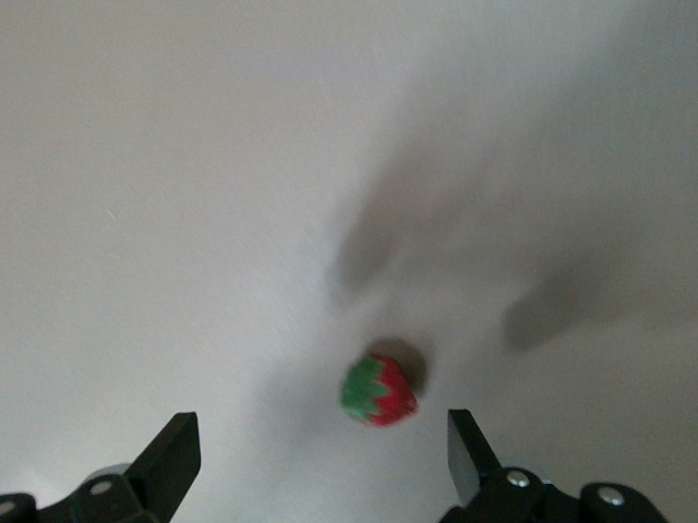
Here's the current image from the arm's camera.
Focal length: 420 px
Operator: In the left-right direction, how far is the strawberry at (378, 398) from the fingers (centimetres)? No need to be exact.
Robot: Should be 2 cm to the right.
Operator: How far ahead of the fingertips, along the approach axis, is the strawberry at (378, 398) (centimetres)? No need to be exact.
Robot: 2 cm forward.
